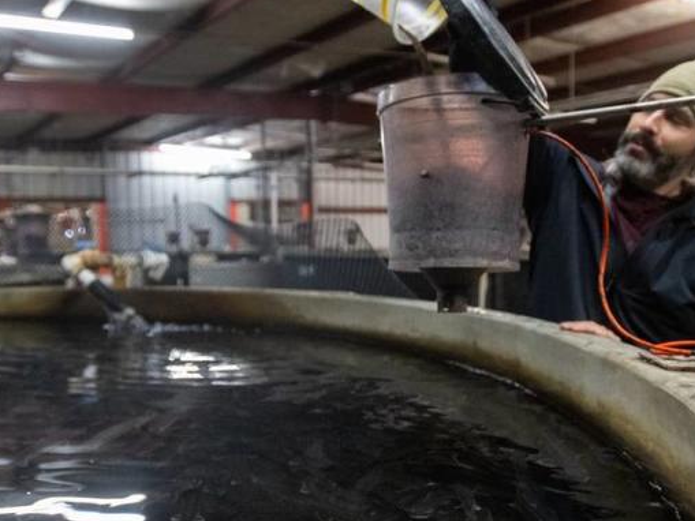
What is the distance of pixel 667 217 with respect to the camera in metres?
2.04

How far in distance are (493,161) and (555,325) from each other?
80 centimetres

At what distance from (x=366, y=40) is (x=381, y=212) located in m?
10.4

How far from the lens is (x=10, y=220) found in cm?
1151

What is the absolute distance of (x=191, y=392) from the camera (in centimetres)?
244

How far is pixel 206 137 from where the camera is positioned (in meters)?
15.8

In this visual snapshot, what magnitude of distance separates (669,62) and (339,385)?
9.43m

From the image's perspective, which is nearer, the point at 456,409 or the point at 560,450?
the point at 560,450

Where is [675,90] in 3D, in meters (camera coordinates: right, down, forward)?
(0.87, -0.45, 1.89)

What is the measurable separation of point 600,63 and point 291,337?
7.77 m

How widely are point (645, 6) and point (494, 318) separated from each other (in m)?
6.68

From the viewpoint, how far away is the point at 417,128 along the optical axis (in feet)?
5.45

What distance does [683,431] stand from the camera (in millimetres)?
1307

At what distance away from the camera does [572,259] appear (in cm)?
216

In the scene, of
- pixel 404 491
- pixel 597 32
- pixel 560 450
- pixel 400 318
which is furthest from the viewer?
pixel 597 32

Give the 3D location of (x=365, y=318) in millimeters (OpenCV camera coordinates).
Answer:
(86, 308, 3522)

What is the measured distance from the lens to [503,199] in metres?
1.69

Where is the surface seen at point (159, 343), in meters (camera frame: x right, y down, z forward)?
(-1.08, 0.47, 3.75)

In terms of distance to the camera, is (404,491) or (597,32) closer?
(404,491)

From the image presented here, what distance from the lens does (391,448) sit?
178cm

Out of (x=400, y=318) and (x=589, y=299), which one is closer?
(x=589, y=299)

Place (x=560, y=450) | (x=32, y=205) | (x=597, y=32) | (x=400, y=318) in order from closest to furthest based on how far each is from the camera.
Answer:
1. (x=560, y=450)
2. (x=400, y=318)
3. (x=597, y=32)
4. (x=32, y=205)

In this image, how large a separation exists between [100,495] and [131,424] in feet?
1.95
